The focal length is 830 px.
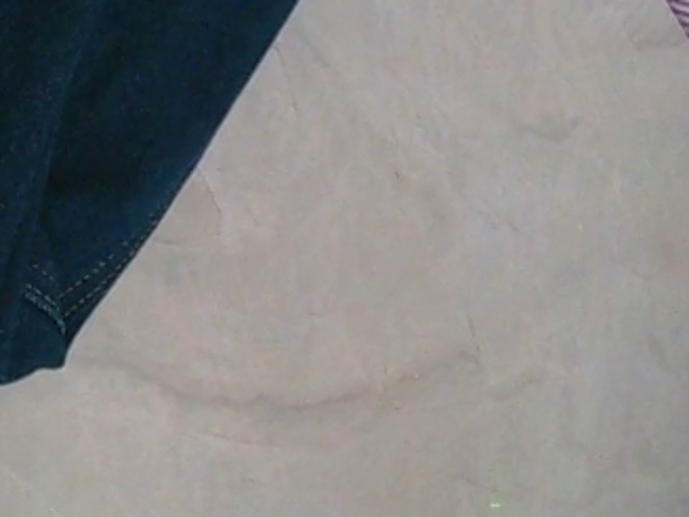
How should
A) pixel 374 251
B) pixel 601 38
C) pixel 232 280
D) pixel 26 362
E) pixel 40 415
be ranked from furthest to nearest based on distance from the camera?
1. pixel 601 38
2. pixel 374 251
3. pixel 232 280
4. pixel 40 415
5. pixel 26 362

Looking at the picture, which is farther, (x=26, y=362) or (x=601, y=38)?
(x=601, y=38)

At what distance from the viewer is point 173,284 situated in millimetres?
291

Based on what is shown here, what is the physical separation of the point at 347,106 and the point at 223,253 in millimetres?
87

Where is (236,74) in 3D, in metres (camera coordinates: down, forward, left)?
(-0.059, 0.262, 0.035)

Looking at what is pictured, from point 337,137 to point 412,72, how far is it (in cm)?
5.5

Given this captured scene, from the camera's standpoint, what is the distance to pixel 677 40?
544mm

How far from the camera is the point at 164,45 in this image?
9.24 inches

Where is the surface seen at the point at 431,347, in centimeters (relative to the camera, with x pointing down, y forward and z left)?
(4.2, 39.3, -3.9)

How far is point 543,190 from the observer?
17.70 inches

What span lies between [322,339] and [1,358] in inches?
6.73

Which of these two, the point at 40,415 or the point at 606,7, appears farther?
the point at 606,7

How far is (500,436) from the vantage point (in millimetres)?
435

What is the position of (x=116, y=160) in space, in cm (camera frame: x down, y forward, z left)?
(-2.7, 22.5, 6.4)

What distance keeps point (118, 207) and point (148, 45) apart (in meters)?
0.05

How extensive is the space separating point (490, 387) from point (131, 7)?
277 millimetres

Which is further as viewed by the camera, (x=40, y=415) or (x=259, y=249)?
(x=259, y=249)

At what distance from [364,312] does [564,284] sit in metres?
0.15

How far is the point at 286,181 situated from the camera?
0.33 m

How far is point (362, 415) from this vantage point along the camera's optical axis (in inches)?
14.28

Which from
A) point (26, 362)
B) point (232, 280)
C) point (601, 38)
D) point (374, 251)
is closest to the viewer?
point (26, 362)

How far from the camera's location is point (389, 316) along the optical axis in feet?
1.22

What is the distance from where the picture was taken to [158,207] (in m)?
0.24
